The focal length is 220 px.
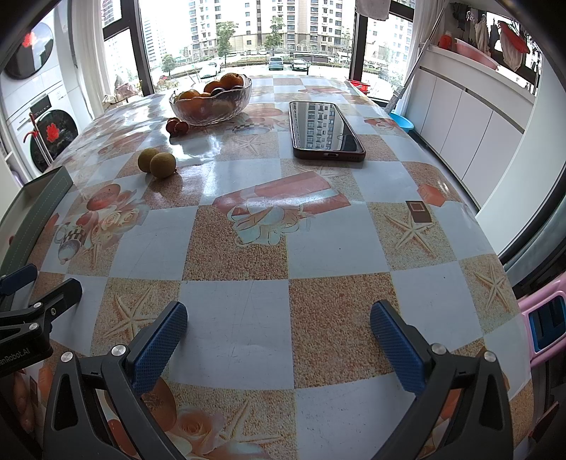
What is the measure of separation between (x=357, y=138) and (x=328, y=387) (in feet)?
0.747

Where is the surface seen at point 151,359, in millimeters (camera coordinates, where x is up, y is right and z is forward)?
(-47, -50, 66)

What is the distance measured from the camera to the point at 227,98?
226 millimetres

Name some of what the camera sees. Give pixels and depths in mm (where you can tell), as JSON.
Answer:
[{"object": "glass bowl", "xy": [212, 103]}, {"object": "dark red case", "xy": [324, 128], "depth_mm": 220}]

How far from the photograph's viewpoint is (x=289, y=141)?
0.219 m

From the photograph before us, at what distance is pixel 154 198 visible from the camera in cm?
16.8

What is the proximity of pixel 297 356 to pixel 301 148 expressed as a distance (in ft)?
0.576

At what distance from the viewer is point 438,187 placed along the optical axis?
17.2 cm

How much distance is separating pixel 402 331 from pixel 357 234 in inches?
3.08

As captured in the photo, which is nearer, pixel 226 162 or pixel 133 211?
pixel 133 211

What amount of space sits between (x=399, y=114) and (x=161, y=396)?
2.098m

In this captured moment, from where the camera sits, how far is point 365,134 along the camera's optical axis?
231mm

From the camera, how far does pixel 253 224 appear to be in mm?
148

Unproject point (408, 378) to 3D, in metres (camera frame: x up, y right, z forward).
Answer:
(-0.053, 0.051, 0.061)

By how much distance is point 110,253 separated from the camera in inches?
5.28

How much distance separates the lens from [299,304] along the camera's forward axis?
4.50 inches

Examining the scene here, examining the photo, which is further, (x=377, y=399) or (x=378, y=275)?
(x=378, y=275)

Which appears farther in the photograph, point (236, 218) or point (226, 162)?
point (226, 162)
